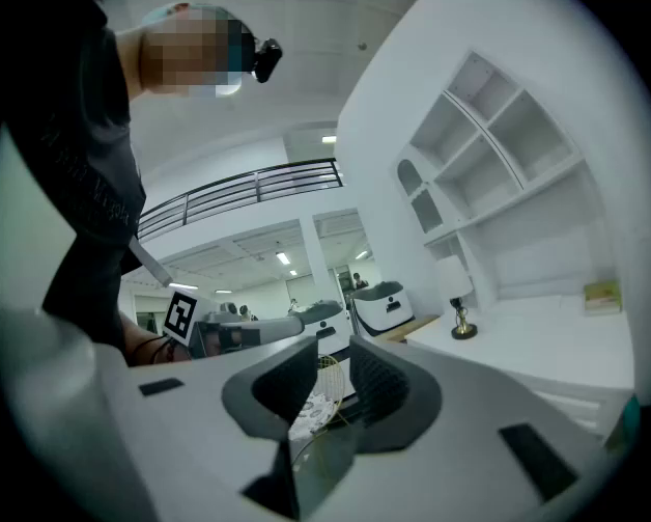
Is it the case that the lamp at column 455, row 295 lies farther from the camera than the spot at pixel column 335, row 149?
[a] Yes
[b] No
b
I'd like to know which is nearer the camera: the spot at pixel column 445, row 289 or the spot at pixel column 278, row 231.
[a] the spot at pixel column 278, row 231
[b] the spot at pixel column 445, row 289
b
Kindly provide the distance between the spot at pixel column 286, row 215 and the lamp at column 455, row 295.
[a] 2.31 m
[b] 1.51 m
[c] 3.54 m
a
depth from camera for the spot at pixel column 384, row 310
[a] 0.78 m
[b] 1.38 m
b
